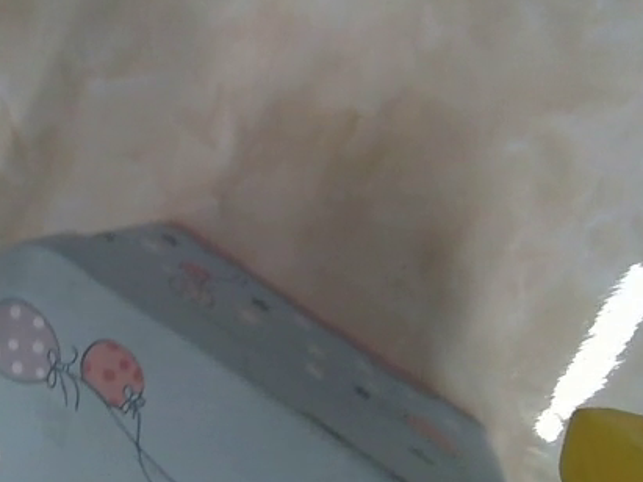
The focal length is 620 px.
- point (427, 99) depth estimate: 174 millimetres.
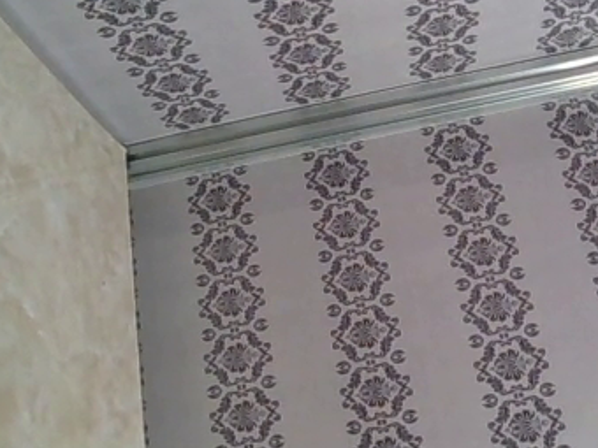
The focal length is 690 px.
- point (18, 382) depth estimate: 444 millimetres.
